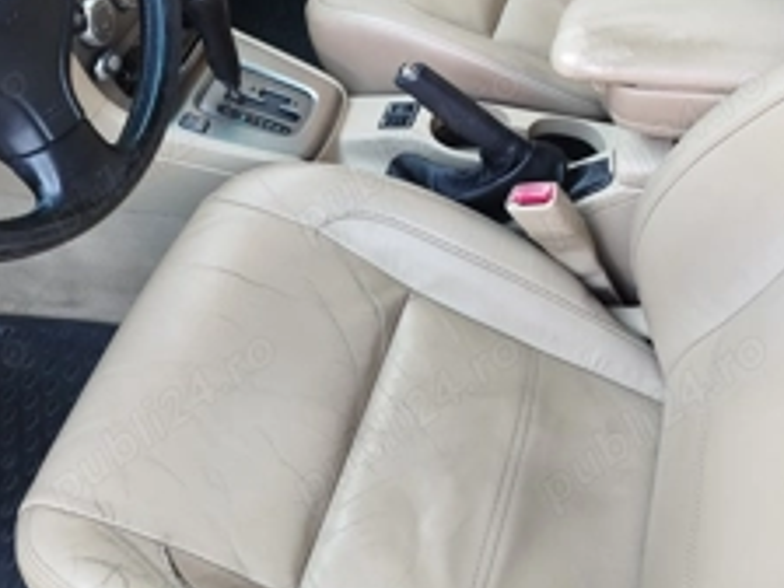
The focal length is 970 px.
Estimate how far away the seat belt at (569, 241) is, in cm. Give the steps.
Edges: (510, 190), (619, 299)
Real size: about 15.2 cm
Apparent size = sqrt((619 - 510)^2 + (299 - 190)^2) = 154 px
Depth = focal length * real size / apparent size = 970 * 15.2 / 154 = 95.7 cm
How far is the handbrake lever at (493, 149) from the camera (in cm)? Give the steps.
Edges: (397, 76), (564, 180)
Real size: about 19.8 cm
Apparent size = sqrt((564 - 397)^2 + (180 - 76)^2) = 197 px
Depth = focal length * real size / apparent size = 970 * 19.8 / 197 = 97.5 cm
